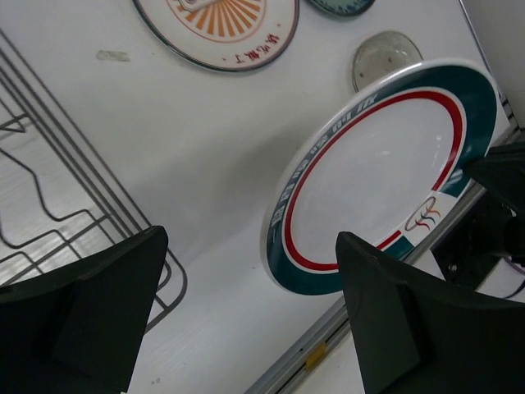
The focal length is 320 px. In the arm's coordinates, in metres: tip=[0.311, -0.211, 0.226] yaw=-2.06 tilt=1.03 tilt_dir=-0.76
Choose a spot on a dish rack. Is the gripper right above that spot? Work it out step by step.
Dish rack: pixel (66, 208)
Spot straight below the gripper: (176, 231)
Gap right in the image ≈ -0.103 m
Gap up in the image ≈ 0.021 m
Image right, in the arm's axes = (cos(yaw), sin(yaw)) = (cos(-2.06), sin(-2.06)) = (-0.470, -0.883)
Image up, in the arm's axes = (-sin(yaw), cos(yaw)) = (0.883, -0.470)
Move = gap right × image right + gap up × image up = -0.103 × (-0.470, -0.883) + 0.021 × (0.883, -0.470) = (0.067, 0.081) m
Target = tip + move = (0.311, -0.211) + (0.067, 0.081) = (0.378, -0.130) m
Distance to move = √(0.067² + 0.081²) = 0.105 m
Lined up (within 0.02 m)? 0.105 ≥ 0.02, so no
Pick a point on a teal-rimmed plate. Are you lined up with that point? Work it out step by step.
Teal-rimmed plate: pixel (380, 176)
Spot straight below the gripper: (176, 231)
Gap right in the image ≈ 0.108 m
Gap up in the image ≈ 0.040 m
Image right, in the arm's axes = (cos(yaw), sin(yaw)) = (cos(-2.06), sin(-2.06)) = (-0.470, -0.883)
Image up, in the arm's axes = (-sin(yaw), cos(yaw)) = (0.883, -0.470)
Move = gap right × image right + gap up × image up = 0.108 × (-0.470, -0.883) + 0.040 × (0.883, -0.470) = (-0.015, -0.114) m
Target = tip + move = (0.311, -0.211) + (-0.015, -0.114) = (0.296, -0.325) m
Distance to move = √((-0.015)² + (-0.114)²) = 0.115 m
Lined up (within 0.02 m)? 0.115 ≥ 0.02, so no
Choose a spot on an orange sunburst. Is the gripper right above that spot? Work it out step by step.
Orange sunburst: pixel (228, 20)
Spot straight below the gripper: (176, 231)
Gap right in the image ≈ 0.048 m
Gap up in the image ≈ 0.245 m
Image right, in the arm's axes = (cos(yaw), sin(yaw)) = (cos(-2.06), sin(-2.06)) = (-0.470, -0.883)
Image up, in the arm's axes = (-sin(yaw), cos(yaw)) = (0.883, -0.470)
Move = gap right × image right + gap up × image up = 0.048 × (-0.470, -0.883) + 0.245 × (0.883, -0.470) = (0.194, -0.158) m
Target = tip + move = (0.311, -0.211) + (0.194, -0.158) = (0.505, -0.369) m
Distance to move = √(0.194² + (-0.158)²) = 0.250 m
Lined up (within 0.02 m)? 0.250 ≥ 0.02, so no
